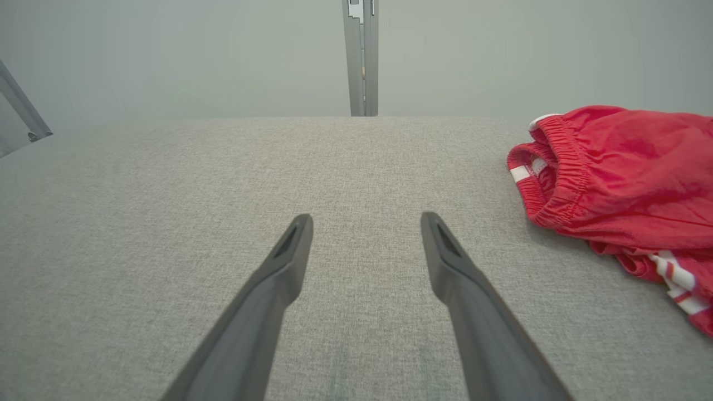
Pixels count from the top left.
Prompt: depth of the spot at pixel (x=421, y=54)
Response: Maybe 0.637 m.

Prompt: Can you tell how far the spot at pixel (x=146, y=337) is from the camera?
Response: Estimated at 0.168 m.

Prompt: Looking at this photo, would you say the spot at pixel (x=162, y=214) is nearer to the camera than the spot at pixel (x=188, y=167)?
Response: yep

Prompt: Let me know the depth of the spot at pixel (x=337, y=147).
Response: Roughly 0.329 m.

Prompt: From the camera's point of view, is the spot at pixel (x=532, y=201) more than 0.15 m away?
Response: yep

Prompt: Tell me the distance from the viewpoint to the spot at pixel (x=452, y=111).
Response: Looks like 0.713 m.

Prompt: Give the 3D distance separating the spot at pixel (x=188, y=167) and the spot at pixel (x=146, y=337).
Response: 0.196 m

